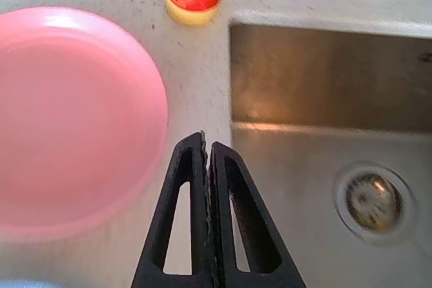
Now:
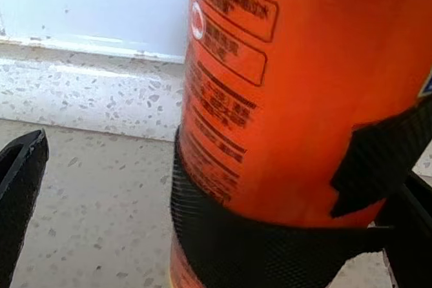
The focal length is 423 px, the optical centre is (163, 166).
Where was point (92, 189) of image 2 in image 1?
out of view
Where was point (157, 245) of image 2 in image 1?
out of view
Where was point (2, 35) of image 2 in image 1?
out of view
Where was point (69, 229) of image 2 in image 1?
out of view
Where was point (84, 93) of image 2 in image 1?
out of view
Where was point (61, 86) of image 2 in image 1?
out of view
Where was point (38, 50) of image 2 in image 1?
out of view
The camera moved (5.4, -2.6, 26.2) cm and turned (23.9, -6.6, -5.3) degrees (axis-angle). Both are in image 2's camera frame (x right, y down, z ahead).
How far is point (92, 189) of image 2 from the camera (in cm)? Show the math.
Same point in image 1: out of view, so can't triangulate
Depth by eye ≈ 21.1 cm
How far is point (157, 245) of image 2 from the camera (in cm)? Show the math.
Same point in image 1: out of view, so can't triangulate
Depth by eye ≈ 18.8 cm
